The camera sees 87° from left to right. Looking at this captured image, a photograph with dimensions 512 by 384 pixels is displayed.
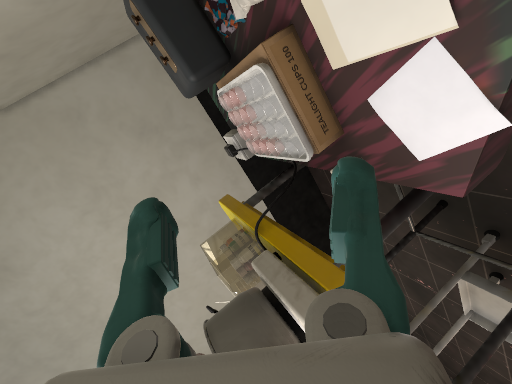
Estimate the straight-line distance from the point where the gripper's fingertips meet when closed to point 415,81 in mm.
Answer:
241

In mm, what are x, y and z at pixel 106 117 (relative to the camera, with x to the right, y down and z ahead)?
(-801, -399, 1439)

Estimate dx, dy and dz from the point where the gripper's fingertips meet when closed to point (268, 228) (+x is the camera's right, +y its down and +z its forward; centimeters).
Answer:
(2.7, 6.7, 38.8)

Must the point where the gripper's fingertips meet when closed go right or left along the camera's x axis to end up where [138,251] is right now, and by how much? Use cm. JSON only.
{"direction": "left", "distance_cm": 4.1}

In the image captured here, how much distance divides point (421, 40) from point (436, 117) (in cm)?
7.6

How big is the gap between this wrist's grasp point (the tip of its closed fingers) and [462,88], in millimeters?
234

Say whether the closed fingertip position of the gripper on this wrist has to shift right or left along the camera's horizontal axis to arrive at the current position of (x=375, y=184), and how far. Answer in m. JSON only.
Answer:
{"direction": "right", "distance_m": 0.046}

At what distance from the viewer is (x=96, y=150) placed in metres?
1.45

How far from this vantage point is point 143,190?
5.210ft

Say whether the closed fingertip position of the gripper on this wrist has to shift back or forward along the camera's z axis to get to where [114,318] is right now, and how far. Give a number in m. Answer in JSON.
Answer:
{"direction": "back", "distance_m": 0.045}

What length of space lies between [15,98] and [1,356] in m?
1.38

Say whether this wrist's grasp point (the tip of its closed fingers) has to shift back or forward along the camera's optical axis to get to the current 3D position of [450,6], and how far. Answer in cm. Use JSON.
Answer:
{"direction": "forward", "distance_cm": 7.9}

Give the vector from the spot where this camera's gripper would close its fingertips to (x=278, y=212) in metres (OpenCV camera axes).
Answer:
(0.170, 0.150, 1.874)

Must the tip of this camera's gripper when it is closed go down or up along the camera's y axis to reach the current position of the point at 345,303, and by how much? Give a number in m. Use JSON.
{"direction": "down", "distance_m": 0.024}

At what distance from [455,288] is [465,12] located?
5.681ft

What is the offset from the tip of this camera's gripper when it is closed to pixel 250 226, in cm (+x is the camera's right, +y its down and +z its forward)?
(-0.8, 6.9, 43.0)

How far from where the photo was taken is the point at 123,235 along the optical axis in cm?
159.3

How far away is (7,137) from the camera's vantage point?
129.1cm

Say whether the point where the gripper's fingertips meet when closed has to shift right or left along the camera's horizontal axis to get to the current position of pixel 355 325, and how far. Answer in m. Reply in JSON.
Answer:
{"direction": "right", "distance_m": 0.025}

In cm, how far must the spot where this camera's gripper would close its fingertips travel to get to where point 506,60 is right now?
22.7
